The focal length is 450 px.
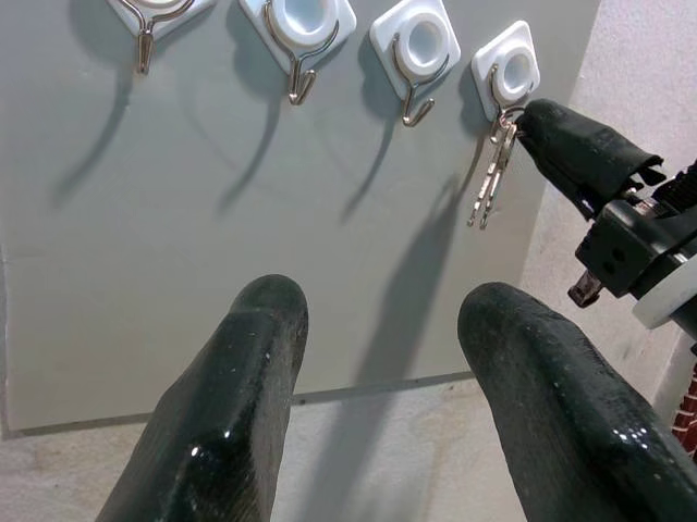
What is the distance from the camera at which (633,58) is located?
11.64 inches

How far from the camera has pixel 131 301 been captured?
199 mm

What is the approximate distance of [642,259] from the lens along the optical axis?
0.566 ft

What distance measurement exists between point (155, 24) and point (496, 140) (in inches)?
7.31

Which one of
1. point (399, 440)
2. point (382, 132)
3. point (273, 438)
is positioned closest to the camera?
point (273, 438)

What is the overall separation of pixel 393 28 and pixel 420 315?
16.4cm

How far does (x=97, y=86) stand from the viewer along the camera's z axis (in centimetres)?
16.9

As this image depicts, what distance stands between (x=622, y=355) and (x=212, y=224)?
1.312 feet

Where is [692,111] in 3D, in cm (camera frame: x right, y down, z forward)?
(27.2, -11.9, 34.6)

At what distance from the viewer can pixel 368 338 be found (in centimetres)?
26.7

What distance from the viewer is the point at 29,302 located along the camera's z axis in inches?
7.15

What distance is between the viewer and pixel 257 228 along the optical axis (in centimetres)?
21.4

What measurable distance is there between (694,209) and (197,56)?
8.21 inches

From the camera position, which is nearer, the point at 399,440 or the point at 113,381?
the point at 113,381

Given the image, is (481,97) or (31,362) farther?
(481,97)

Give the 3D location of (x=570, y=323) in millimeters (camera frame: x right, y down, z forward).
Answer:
(39, 11, 78)

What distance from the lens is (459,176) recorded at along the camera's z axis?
25.7 centimetres

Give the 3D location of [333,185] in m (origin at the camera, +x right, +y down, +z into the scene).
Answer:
(-0.009, -0.039, 0.225)

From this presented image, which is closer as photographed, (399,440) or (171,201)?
(171,201)

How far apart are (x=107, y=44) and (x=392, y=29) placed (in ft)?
0.403

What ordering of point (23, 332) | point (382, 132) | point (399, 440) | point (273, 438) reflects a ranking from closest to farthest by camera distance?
point (273, 438) → point (23, 332) → point (382, 132) → point (399, 440)

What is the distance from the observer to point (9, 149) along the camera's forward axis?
0.535 ft

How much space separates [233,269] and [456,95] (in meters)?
0.151
